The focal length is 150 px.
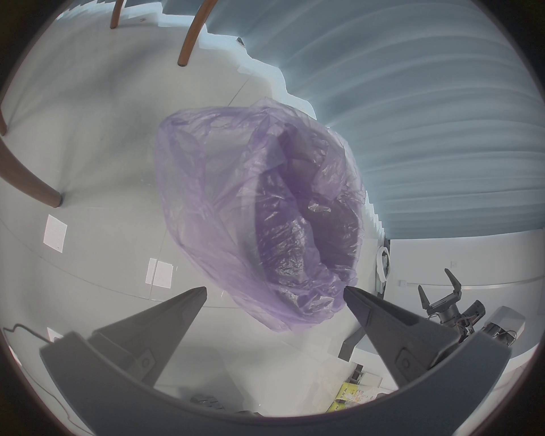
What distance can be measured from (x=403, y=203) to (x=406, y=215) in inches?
9.51

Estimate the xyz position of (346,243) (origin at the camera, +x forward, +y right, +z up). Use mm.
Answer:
(226, 122, -43)

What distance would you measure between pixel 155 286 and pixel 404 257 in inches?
95.10

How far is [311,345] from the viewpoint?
540 millimetres

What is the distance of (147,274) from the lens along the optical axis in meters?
0.212

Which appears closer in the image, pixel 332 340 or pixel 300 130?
pixel 300 130

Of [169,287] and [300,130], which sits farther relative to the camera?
[169,287]

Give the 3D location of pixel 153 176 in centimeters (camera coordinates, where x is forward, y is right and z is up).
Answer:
(22.8, -22.6, 8.0)

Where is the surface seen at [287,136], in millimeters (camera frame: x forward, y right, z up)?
(120, 13, 73)

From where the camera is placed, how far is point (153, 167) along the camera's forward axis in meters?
0.226

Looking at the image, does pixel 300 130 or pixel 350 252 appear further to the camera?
pixel 350 252

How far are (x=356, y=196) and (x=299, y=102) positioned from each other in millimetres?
584

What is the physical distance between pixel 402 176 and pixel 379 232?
981 mm

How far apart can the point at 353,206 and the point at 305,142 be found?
14.5 centimetres

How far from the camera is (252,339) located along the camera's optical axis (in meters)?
0.347

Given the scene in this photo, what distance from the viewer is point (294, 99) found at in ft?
1.726

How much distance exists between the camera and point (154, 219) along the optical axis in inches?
9.05

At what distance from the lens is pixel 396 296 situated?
1.426 m

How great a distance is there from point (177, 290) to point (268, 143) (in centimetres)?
31.2

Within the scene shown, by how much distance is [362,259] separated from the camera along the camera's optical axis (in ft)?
3.334

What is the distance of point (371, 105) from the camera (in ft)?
1.346

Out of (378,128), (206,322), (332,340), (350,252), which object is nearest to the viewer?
(350,252)

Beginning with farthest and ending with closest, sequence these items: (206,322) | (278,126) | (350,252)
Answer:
1. (206,322)
2. (350,252)
3. (278,126)
